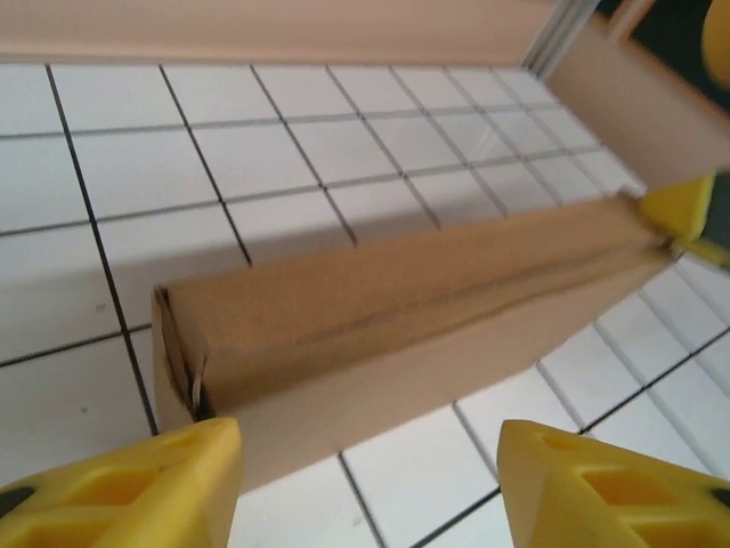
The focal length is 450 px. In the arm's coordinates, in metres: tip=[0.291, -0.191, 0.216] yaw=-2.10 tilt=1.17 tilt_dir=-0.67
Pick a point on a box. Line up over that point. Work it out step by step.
Box: at (388, 308)
Going straight down, the gripper lands: below the picture
Gap right in the picture ≈ 0.017 m
Gap up in the picture ≈ 0.058 m
Picture right, in the arm's axes = (cos(yaw), sin(yaw)) = (cos(-2.10), sin(-2.10)) = (-0.505, -0.863)
Picture up, in the arm's axes = (-sin(yaw), cos(yaw)) = (0.863, -0.505)
Move = gap right × picture right + gap up × picture up = 0.017 × (-0.505, -0.863) + 0.058 × (0.863, -0.505) = (0.041, -0.044) m
Target = tip + move = (0.291, -0.191) + (0.041, -0.044) = (0.332, -0.235) m
Length of the move = √(0.041² + (-0.044)²) = 0.060 m
Lined up to begin with (within 0.02 m)? 0.060 ≥ 0.02, so no
